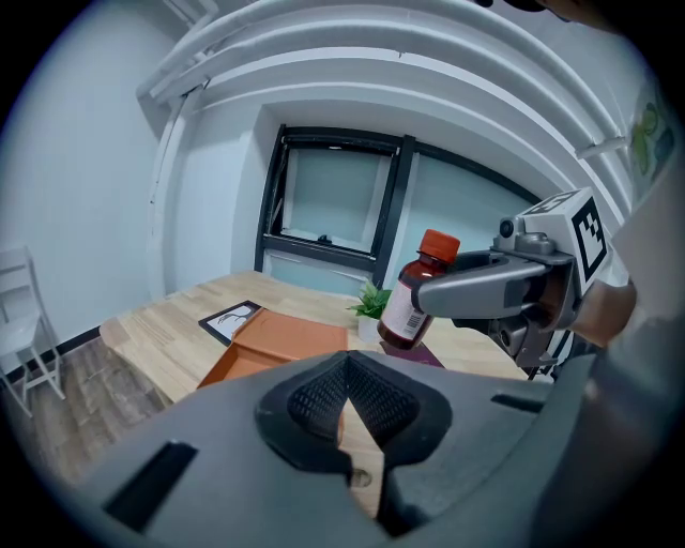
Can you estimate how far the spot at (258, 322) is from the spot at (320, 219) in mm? 1043 millimetres
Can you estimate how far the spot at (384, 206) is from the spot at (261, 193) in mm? 870 millimetres
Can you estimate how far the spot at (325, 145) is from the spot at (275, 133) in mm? 392 millimetres
